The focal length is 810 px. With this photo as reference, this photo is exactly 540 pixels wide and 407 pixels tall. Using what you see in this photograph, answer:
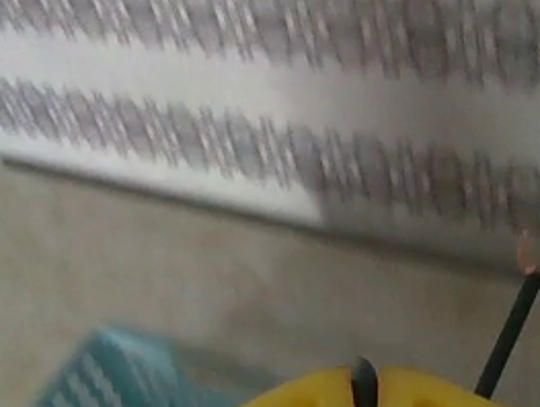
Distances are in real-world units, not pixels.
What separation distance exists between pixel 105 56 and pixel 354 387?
0.637 meters

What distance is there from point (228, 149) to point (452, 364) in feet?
0.852

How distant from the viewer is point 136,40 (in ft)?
2.148

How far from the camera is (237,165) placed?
2.316 feet

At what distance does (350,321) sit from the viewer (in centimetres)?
62.1

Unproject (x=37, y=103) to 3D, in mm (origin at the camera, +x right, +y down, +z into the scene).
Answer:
(-221, -97, 794)

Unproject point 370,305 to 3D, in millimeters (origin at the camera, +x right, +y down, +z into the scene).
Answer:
(78, 76, 626)

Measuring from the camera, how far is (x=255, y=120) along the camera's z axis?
2.142ft

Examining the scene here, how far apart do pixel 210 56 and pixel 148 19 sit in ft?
0.187

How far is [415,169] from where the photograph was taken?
0.600 metres

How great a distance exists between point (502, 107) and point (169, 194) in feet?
1.212

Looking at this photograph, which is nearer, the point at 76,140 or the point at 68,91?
the point at 68,91

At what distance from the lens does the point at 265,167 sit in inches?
27.11

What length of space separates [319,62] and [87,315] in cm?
29.1

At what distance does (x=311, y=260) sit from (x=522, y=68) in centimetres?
25.8

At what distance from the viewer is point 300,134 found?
2.093 feet

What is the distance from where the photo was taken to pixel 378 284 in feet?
2.096

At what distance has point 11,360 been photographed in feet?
2.241

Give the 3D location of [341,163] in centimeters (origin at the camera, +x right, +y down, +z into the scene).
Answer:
(5.7, -3.2, 63.6)
